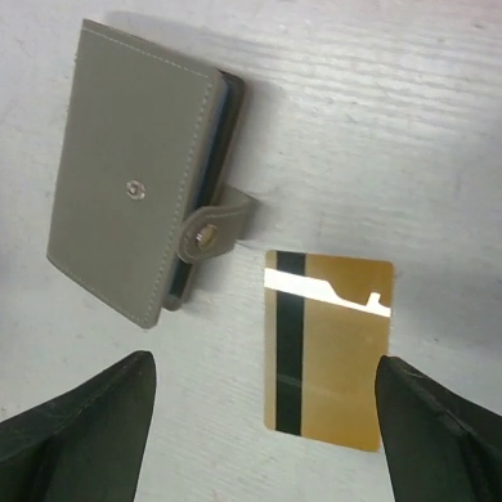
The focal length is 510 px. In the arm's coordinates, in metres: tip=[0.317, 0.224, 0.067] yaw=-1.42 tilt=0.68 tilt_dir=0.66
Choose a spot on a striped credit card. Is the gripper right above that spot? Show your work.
Striped credit card: pixel (328, 348)
Going straight down, the gripper lands at: (326, 303)
Gap right in the picture ≈ 0.002 m
Gap up in the picture ≈ -0.020 m
Picture right, in the arm's axes = (cos(yaw), sin(yaw)) = (cos(-1.42), sin(-1.42)) = (0.150, -0.989)
Picture up, in the arm's axes = (-sin(yaw), cos(yaw)) = (0.989, 0.150)
Move = gap right * picture right + gap up * picture up = 0.002 * (0.150, -0.989) + (-0.020) * (0.989, 0.150) = (-0.019, -0.005) m
New position = tip + move = (0.317, 0.224) + (-0.019, -0.005) = (0.298, 0.219) m
Distance to move = sqrt((-0.019)^2 + (-0.005)^2) = 0.01965 m
Lined up (within 0.02 m)? 0.01965 < 0.02, so yes
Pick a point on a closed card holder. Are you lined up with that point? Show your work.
Closed card holder: pixel (142, 174)
Going straight down, the gripper lands at: (326, 303)
Gap right in the picture ≈ -0.068 m
Gap up in the picture ≈ 0.052 m
Picture right, in the arm's axes = (cos(yaw), sin(yaw)) = (cos(-1.42), sin(-1.42)) = (0.150, -0.989)
Picture up, in the arm's axes = (-sin(yaw), cos(yaw)) = (0.989, 0.150)
Move = gap right * picture right + gap up * picture up = -0.068 * (0.150, -0.989) + 0.052 * (0.989, 0.150) = (0.041, 0.075) m
New position = tip + move = (0.317, 0.224) + (0.041, 0.075) = (0.358, 0.299) m
Distance to move = sqrt(0.041^2 + 0.075^2) = 0.085 m
Lined up (within 0.02 m)? 0.085 >= 0.02, so no
